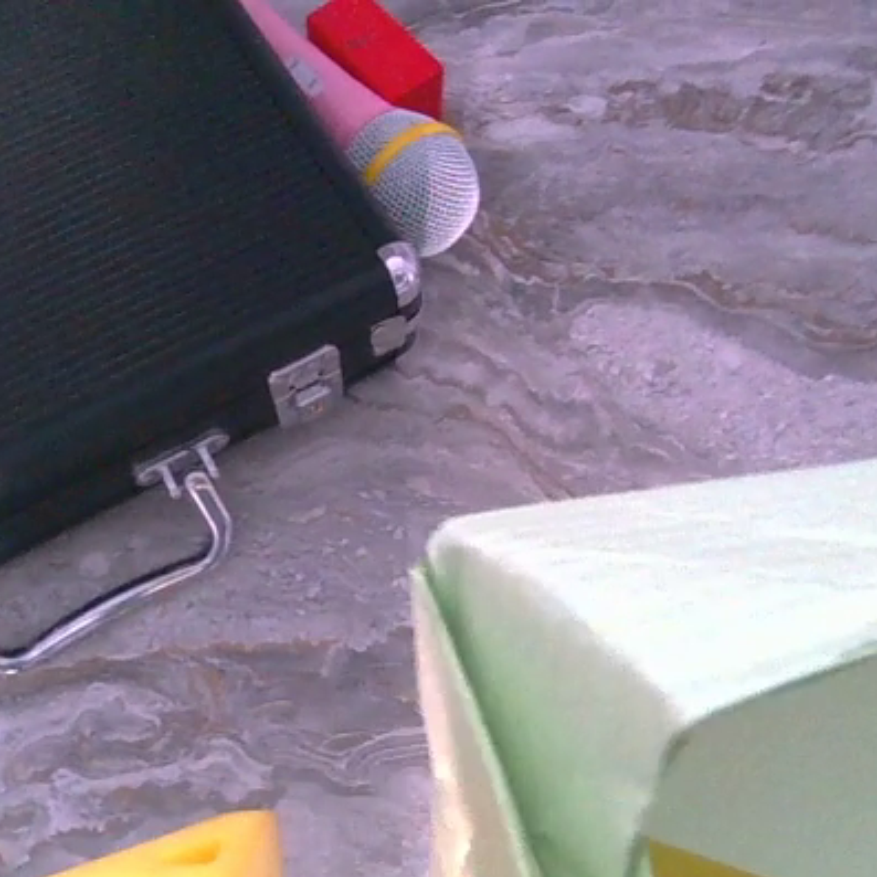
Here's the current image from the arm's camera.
1. what correction lines the end effector up with the red block near x=372, y=49? horizontal and vertical
Roughly is fine. Don't use digits.
eight millimetres left, then ninety-nine millimetres up
2. Looking through the gripper camera, what's the vertical distance between the gripper's aim line and the pink microphone near x=400, y=166? Roughly is fine. Don't use digits.
fifty-six millimetres up
